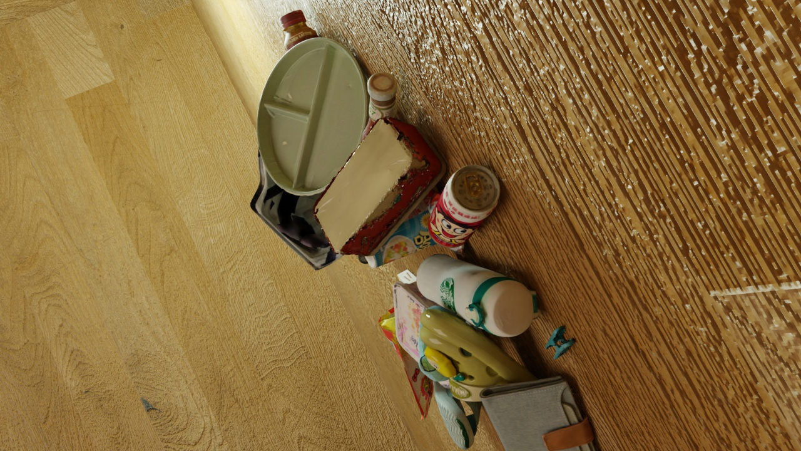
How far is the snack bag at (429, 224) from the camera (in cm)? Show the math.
Opposite edges: (429, 197), (458, 255)
Actual size ≈ 8.3 cm
Size in pixels = √((458 - 429)² + (255 - 197)²) = 65 px
Focal length ≈ 570 px
Distance = focal length · actual size / size in pixels = 570 · 8.3 / 65 = 72.8 cm
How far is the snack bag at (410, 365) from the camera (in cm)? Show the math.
Opposite edges: (386, 312), (429, 408)
Actual size ≈ 19.9 cm
Size in pixels = √((429 - 386)² + (408 - 312)²) = 105 px
Distance = focal length · actual size / size in pixels = 570 · 19.9 / 105 = 108.0 cm
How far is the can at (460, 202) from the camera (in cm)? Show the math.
Opposite edges: (488, 168), (438, 244)
Actual size ≈ 9.6 cm
Size in pixels = √((488 - 438)² + (244 - 168)²) = 91 px
Distance = focal length · actual size / size in pixels = 570 · 9.6 / 91 = 60.1 cm
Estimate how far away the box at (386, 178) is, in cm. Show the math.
Opposite edges: (421, 135), (329, 242)
Actual size ≈ 17.0 cm
Size in pixels = √((421 - 329)² + (242 - 135)²) = 141 px
Distance = focal length · actual size / size in pixels = 570 · 17.0 / 141 = 68.7 cm
